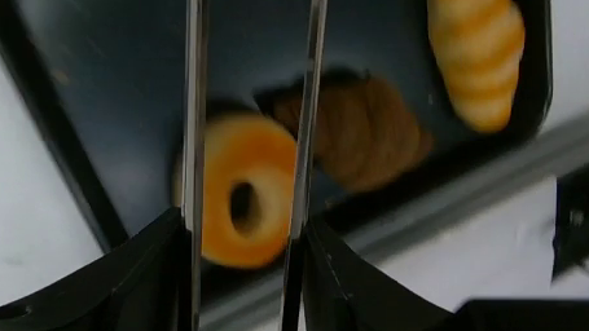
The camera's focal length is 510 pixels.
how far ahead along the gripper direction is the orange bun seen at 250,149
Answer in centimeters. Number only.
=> 11.0
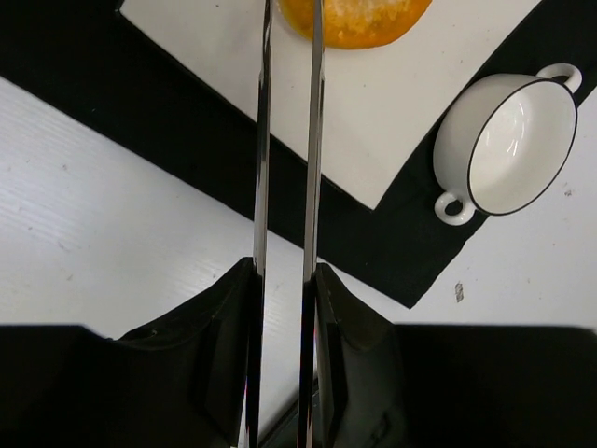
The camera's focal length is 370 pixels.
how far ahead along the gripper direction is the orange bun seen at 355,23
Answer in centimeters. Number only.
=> 14.0
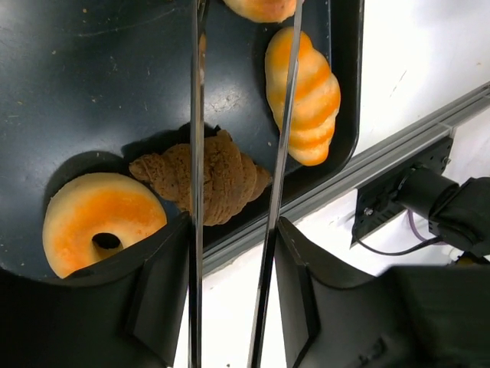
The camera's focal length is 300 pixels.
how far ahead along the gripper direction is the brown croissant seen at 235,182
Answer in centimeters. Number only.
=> 6.3
